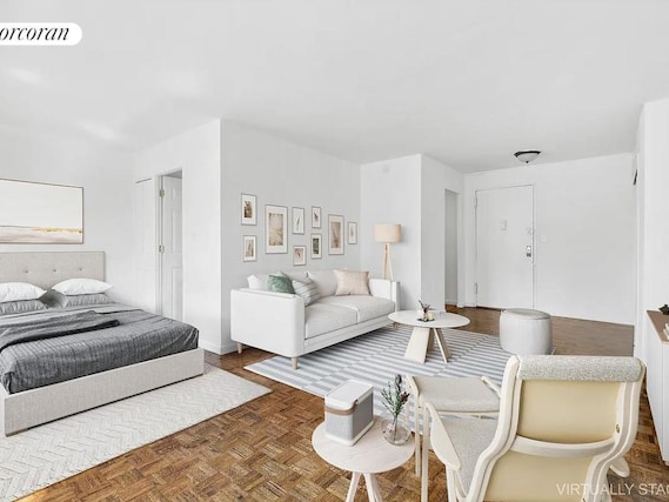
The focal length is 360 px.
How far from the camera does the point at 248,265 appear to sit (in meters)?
4.21

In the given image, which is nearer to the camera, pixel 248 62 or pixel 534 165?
pixel 248 62

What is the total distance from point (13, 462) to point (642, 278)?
16.5ft

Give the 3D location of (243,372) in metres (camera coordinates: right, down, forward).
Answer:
(-0.85, 1.14, 3.37)

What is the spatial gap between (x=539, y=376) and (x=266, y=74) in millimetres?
2789

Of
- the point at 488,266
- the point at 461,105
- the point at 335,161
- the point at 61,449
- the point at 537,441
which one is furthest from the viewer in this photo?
the point at 488,266

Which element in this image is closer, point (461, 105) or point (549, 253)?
point (461, 105)

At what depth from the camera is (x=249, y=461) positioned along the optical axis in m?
1.99

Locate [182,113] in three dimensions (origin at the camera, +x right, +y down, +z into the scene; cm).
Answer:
(-157, -142, 369)

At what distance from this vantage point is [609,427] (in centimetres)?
108

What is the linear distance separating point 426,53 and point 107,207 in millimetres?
4478

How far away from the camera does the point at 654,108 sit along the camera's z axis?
11.1 ft

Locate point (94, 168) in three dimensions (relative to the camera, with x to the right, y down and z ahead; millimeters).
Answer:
(-3204, -1098, 4758)

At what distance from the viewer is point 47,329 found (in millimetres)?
2739

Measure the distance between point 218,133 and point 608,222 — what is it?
18.7ft

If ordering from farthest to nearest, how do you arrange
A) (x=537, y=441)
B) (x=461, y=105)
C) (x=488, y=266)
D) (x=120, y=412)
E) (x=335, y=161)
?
(x=488, y=266) > (x=335, y=161) > (x=461, y=105) > (x=120, y=412) > (x=537, y=441)

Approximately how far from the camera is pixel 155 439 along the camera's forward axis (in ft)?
7.25

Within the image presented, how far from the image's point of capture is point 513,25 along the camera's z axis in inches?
88.2

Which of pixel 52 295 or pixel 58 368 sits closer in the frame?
pixel 58 368

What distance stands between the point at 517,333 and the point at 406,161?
298 cm

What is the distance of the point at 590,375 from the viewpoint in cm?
102

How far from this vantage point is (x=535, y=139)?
4.66 metres

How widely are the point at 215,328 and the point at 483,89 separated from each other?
3564mm
